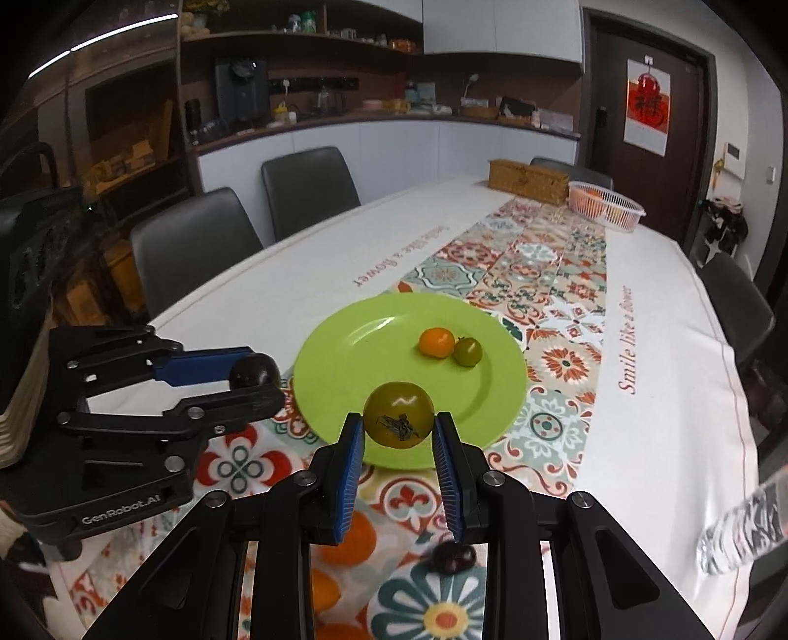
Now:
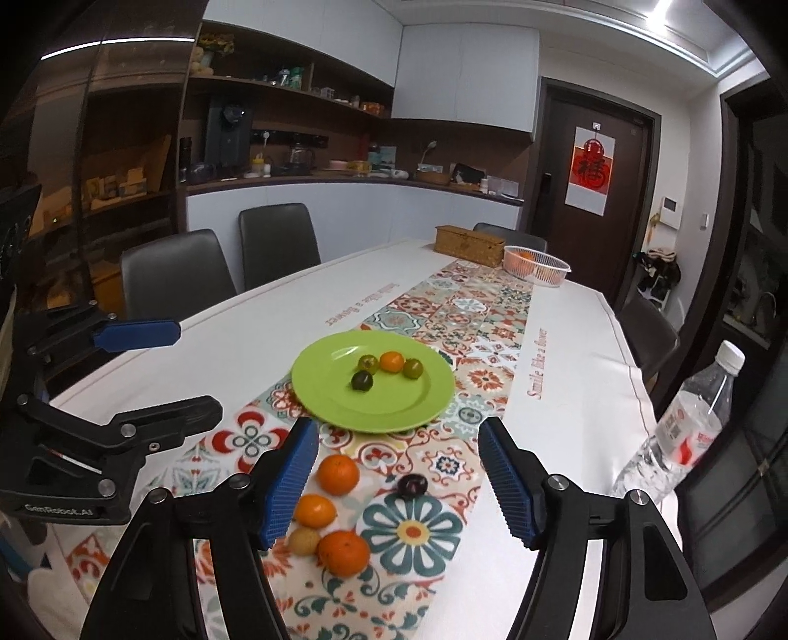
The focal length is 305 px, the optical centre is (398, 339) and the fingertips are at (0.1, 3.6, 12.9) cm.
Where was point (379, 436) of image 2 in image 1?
[412, 470]
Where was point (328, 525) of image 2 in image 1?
[330, 607]
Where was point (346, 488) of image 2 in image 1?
[357, 556]
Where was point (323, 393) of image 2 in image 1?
[337, 396]
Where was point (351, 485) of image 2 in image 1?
[365, 551]
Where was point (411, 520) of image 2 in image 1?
[447, 603]
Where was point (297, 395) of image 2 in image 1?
[298, 400]
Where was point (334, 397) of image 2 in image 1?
[352, 401]
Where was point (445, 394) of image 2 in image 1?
[514, 391]
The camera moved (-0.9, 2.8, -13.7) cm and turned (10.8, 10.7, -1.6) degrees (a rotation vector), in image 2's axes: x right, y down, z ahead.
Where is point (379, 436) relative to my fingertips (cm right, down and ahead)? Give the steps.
In image 1: (412, 470)
Lens distortion: small
With the camera's turn undone = (412, 470) rotated by (-10.8, -10.7, 1.6) degrees = (348, 547)
Parallax in y = 547 − 436 = 111 px
Pixels from centre = 547 − 339 = 208 px
Depth = (focal length × move down − pixels from centre × move ahead) ÷ parallax = (305 × 2.8 − 208 × (-13.7)) ÷ 111 = (854 − (-2849.6)) ÷ 111 = 3703.6 ÷ 111 = 33.4 cm
Right of the camera ≈ -2.2 cm
Down from the camera ≈ 11.1 cm
From the fingertips = (right, down, depth) − fingertips = (-2.2, 11.1, 33.4) − (0.1, 3.6, 12.9) = (-2.3, 7.5, 20.5) cm
Between the fingers? no
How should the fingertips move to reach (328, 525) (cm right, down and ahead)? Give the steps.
In image 1: (330, 607)
Lens distortion: too large to triangulate
Depth by eye ≈ 22.1 cm
Right of the camera ≈ -6.0 cm
Down from the camera ≈ 16.0 cm
From the fingertips = (right, down, depth) − fingertips = (-6.0, 16.0, 22.1) − (0.1, 3.6, 12.9) = (-6.1, 12.4, 9.2) cm
Between the fingers? no
